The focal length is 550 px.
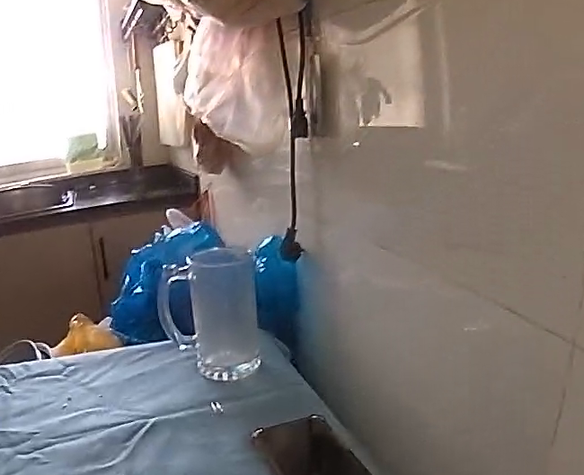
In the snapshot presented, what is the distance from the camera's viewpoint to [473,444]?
1.699ft

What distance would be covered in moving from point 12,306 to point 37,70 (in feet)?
3.389

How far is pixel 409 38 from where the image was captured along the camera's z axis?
556 mm

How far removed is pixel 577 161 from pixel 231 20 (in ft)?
1.798

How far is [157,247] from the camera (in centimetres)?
95.9

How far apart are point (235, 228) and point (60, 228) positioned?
0.602 metres

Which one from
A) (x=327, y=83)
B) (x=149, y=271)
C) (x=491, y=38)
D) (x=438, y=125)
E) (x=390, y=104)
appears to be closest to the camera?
(x=491, y=38)

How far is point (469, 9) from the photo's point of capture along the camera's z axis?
0.459m

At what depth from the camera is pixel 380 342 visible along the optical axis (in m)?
0.697

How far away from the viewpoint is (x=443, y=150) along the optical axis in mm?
536

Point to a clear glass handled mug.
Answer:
[220, 309]

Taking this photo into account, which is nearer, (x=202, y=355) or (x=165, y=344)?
(x=202, y=355)

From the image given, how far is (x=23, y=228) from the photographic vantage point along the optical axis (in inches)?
59.85

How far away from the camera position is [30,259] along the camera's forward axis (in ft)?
5.049

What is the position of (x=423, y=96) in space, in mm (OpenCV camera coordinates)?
(138, -149, 552)

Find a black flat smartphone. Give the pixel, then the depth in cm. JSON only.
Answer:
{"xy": [316, 470], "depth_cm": 46.7}

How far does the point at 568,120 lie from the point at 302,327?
0.665m

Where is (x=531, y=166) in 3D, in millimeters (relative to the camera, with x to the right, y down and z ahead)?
(196, -64, 421)

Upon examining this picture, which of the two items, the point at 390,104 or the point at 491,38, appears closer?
the point at 491,38
